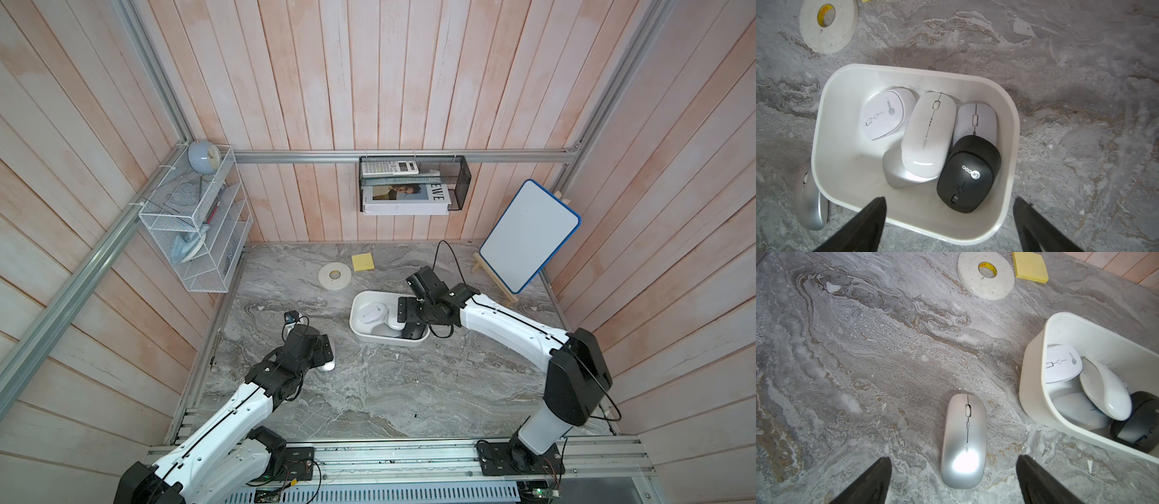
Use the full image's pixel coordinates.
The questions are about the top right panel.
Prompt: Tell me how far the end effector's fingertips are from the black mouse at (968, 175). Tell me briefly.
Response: About 6.3 cm straight-line.

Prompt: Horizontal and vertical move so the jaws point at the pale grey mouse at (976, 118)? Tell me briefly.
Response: 3.5 cm right and 0.8 cm up in the gripper frame.

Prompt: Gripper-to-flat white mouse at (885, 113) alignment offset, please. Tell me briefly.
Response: Roughly 9.6 cm left and 0.7 cm up.

